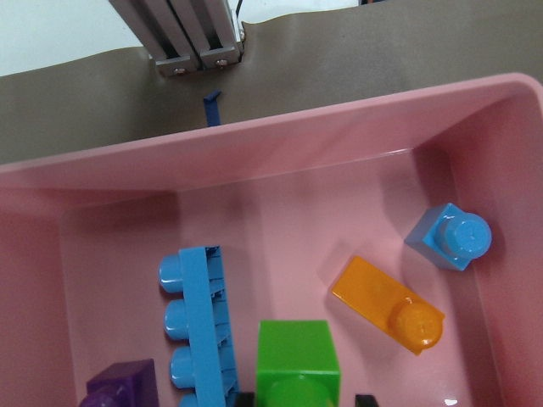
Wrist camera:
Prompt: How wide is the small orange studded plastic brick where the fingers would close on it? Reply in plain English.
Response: Best guess: 3.0cm.

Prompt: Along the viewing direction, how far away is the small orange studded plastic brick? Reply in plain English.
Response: Its depth is about 25.2cm.

